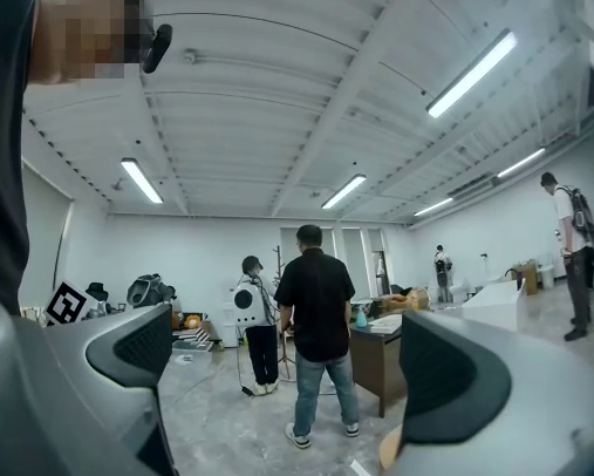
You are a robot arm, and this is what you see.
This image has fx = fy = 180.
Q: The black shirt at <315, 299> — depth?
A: 1.03 m.
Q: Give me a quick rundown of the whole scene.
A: It's a wide-angle view of a white-walled room with a beamed white ceiling and long strip lights. Several people are standing around, two of them close together near a brown desk in the middle. There's assorted clutter along the walls, and the grey and black gripper parts fill the lower corners.
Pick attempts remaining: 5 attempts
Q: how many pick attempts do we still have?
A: There are 5 attempts remaining.
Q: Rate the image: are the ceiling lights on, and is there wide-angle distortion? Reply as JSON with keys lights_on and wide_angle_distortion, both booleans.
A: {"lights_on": true, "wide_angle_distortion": true}
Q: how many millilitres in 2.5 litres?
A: 2500 millilitres
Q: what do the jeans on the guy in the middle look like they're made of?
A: They look like blue denim.
